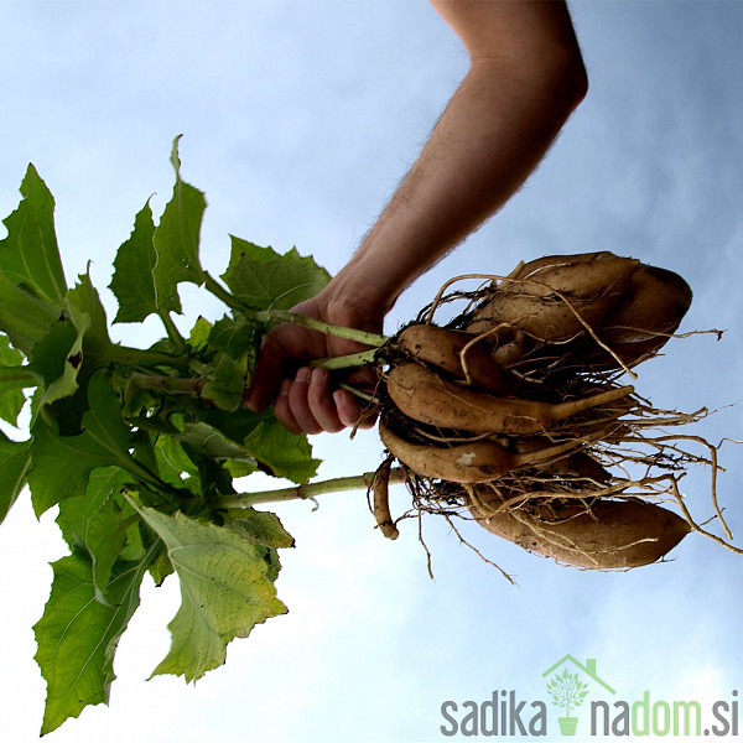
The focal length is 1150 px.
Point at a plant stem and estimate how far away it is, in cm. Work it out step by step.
Position in the image: (308, 489)
Edges: (214, 504), (405, 474)
Size in pixels = sqrt((405 - 214)**2 + (504 - 474)**2) = 193 px
Real size ~ 15.7 cm
Distance from the camera = focal length * real size / size in pixels = 1150 * 15.7 / 193 = 93.5 cm
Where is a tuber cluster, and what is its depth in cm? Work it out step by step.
Position in the image: (543, 410)
Edges: (443, 289), (661, 559)
Size in pixels = sqrt((661 - 443)**2 + (559 - 289)**2) = 347 px
Real size ~ 25.9 cm
Distance from the camera = focal length * real size / size in pixels = 1150 * 25.9 / 347 = 85.8 cm
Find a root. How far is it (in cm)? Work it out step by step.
Position in the image: (384, 500)
Edges: (382, 463), (388, 538)
Size in pixels = sqrt((388 - 382)**2 + (538 - 463)**2) = 75 px
Real size ~ 5.9 cm
Distance from the camera = focal length * real size / size in pixels = 1150 * 5.9 / 75 = 90.5 cm
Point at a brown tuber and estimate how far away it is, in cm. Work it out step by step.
Position in the image: (581, 528)
Edges: (469, 510), (680, 540)
Size in pixels = sqrt((680 - 469)**2 + (540 - 510)**2) = 213 px
Real size ~ 16.3 cm
Distance from the camera = focal length * real size / size in pixels = 1150 * 16.3 / 213 = 88.0 cm
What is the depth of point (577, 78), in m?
0.905
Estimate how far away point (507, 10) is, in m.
0.892
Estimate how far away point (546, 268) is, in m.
0.857
